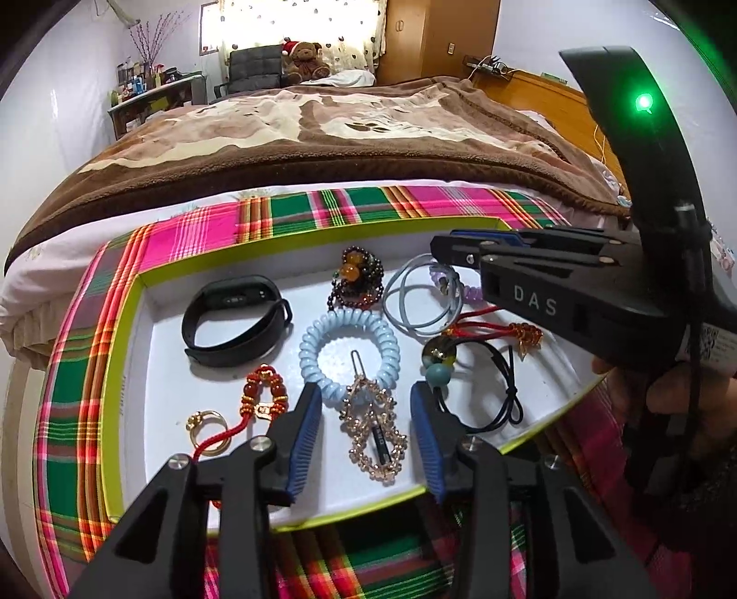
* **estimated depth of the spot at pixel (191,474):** 6.2 centimetres
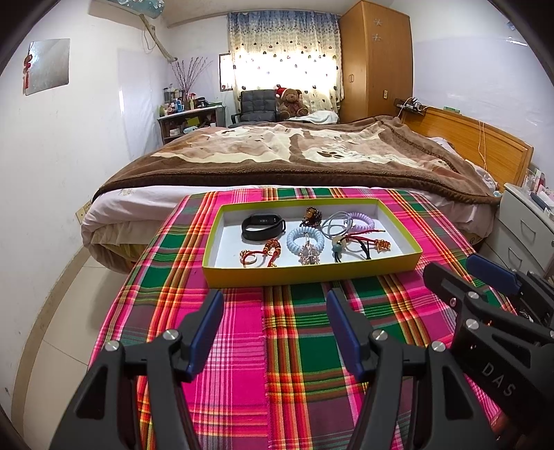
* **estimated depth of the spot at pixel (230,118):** 231.9 centimetres
